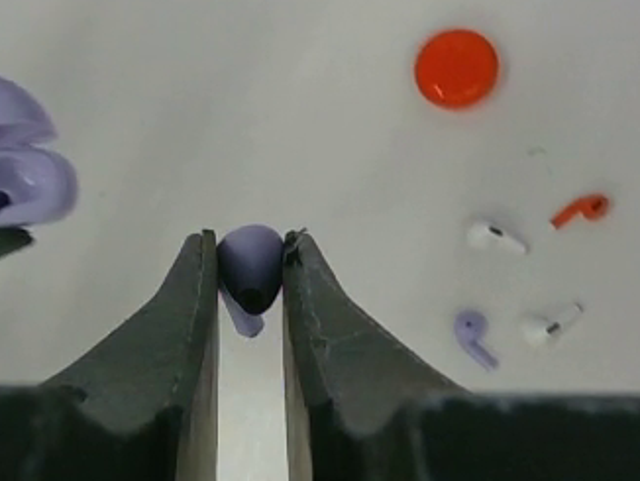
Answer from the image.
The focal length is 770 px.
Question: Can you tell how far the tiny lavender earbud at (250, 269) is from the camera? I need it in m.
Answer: 0.138 metres

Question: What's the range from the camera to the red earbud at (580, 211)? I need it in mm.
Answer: 429 millimetres

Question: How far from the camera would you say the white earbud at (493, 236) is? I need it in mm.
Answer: 435 millimetres

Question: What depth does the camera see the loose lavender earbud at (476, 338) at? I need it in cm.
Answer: 43.5 centimetres

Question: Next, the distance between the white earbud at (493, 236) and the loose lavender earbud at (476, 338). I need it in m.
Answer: 0.057 metres

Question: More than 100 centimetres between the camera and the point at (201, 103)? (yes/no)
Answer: No

